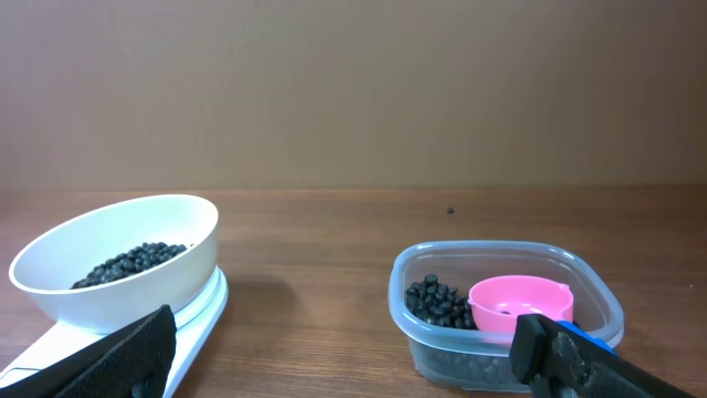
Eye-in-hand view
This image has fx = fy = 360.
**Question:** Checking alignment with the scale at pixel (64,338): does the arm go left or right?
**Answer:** left

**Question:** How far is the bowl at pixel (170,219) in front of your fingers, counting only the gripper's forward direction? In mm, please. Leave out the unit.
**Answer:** 283

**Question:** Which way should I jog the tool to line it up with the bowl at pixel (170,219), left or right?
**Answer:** left

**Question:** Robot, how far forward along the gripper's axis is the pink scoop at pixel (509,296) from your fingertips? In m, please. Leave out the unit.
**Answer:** 0.167

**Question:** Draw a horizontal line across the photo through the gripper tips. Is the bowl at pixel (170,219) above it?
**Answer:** Yes

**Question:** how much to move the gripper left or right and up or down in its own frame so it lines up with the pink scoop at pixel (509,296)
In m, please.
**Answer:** 0.133 right, then 0.128 down

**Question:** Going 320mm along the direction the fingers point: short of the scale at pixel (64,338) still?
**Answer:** No

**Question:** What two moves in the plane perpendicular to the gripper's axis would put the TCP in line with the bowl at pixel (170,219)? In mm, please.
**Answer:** 204 left, then 118 down

